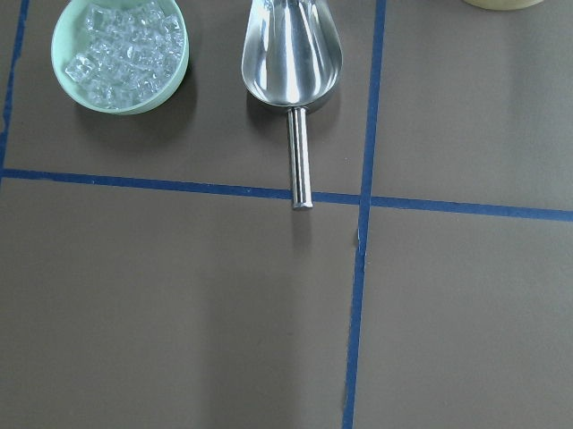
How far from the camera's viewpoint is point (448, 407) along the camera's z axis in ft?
1.268

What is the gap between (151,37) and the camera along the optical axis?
0.412 meters

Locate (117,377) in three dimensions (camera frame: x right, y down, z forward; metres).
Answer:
(-0.173, 0.168, 0.420)

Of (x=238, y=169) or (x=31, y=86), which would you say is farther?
(x=31, y=86)

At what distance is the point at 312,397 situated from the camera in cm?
40.0

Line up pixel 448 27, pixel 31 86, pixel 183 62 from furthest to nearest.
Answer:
pixel 31 86 → pixel 448 27 → pixel 183 62

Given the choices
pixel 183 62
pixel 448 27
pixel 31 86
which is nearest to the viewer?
pixel 183 62

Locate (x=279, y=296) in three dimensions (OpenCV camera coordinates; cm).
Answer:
(-0.8, 8.3, 41.2)

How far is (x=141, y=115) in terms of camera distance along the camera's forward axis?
0.443 metres

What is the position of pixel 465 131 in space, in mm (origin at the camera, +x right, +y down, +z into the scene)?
(175, -80, 408)

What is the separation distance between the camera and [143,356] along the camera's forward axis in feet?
1.377

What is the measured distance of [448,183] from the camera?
40.5cm

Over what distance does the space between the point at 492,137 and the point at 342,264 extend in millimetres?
193

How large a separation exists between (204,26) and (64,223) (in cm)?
26.0

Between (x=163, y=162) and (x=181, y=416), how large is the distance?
25.8cm

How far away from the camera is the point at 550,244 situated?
39.1 cm

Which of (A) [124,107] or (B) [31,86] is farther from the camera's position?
(B) [31,86]

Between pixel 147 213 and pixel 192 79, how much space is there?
0.150 m

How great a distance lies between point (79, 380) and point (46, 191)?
202 millimetres

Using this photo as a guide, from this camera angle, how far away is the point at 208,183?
429 millimetres

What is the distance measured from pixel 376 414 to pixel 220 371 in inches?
6.12

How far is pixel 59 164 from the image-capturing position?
0.448 metres
